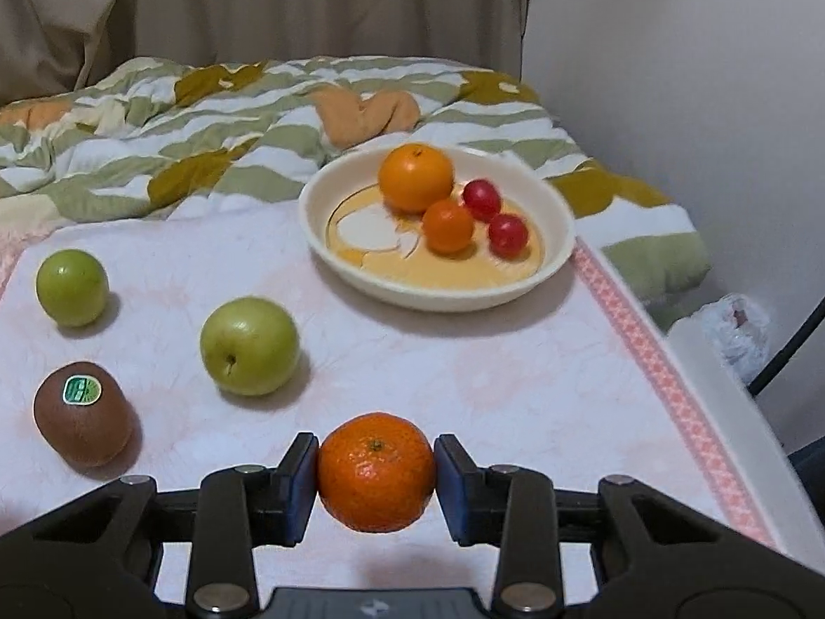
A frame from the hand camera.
The span of the green apple seen at <250, 341> from edge to edge is 2.1 inches.
In this image, the depth of the kiwi seen at <83, 414> is roughly 9.2 inches.
The Euclidean distance from the kiwi seen at <83, 414> to the green apple seen at <250, 341> measures 3.8 inches.
